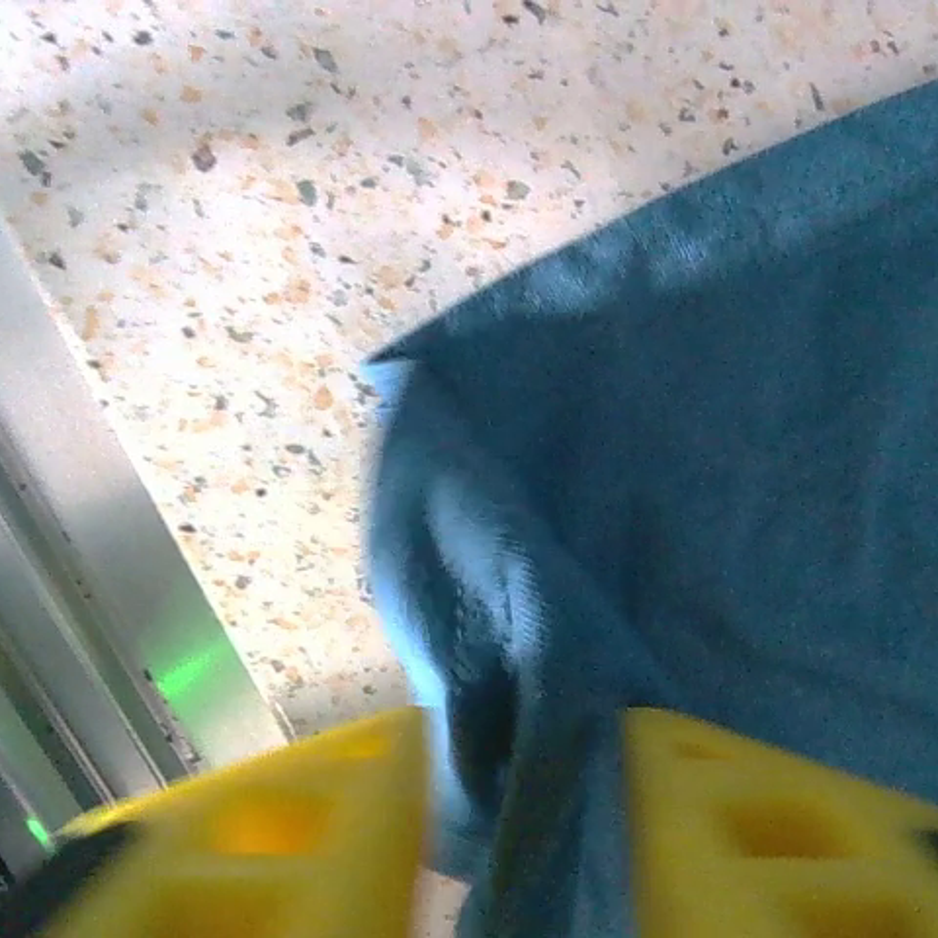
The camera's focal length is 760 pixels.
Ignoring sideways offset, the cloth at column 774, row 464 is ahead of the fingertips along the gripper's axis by 2 in.
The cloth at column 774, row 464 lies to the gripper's right.
